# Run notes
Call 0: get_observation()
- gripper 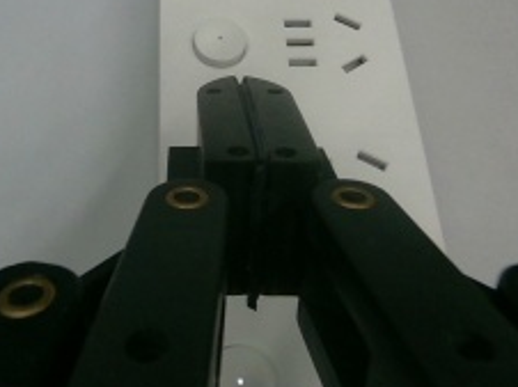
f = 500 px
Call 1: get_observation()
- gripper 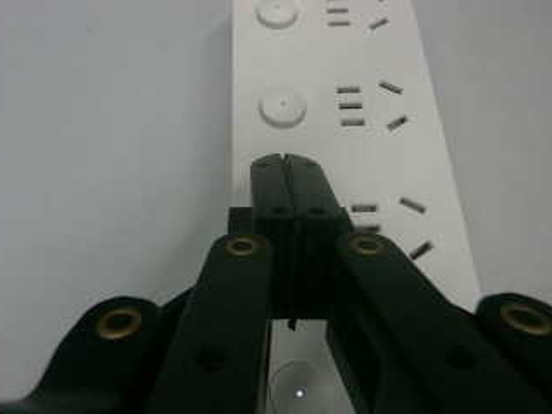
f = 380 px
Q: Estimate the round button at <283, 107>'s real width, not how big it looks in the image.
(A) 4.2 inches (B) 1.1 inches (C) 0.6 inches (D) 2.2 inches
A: C
